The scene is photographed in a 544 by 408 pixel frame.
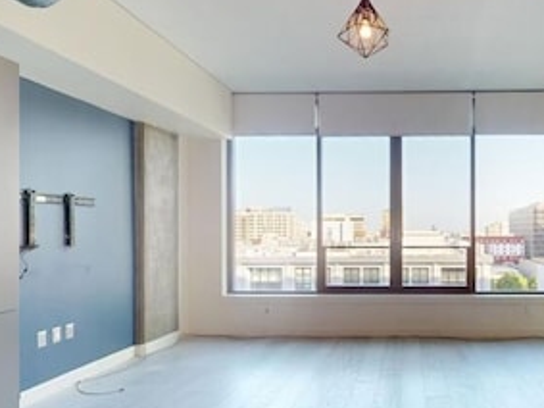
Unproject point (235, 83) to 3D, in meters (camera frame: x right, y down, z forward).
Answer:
(-0.34, -1.30, 6.46)

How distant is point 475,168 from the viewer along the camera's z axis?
20.5ft

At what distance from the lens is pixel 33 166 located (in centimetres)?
476

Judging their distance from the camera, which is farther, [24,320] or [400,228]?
[400,228]

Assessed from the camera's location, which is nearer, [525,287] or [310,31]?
[310,31]

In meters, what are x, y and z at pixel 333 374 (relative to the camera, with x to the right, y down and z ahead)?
(0.54, 1.47, 4.79)

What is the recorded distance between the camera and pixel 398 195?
648cm

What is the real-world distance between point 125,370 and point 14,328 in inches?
92.3

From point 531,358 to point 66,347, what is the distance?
4075mm

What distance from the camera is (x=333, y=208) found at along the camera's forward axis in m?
6.70

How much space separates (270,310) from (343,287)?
0.88 m

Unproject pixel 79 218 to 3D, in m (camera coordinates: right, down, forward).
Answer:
(-1.55, 0.13, 5.25)

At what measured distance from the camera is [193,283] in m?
6.93

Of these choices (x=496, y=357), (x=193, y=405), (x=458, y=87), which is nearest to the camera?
(x=193, y=405)

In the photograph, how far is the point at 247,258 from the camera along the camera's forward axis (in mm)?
6989

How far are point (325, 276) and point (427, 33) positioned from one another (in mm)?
3222

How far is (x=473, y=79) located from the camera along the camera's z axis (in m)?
5.73

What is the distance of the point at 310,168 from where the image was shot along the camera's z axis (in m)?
6.77

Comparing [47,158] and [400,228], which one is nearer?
[47,158]

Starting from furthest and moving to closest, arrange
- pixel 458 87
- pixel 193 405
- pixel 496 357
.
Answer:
pixel 458 87 > pixel 496 357 > pixel 193 405

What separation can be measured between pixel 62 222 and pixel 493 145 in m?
4.42

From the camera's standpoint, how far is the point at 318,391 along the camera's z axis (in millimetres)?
4310

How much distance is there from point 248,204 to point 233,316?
52.3 inches
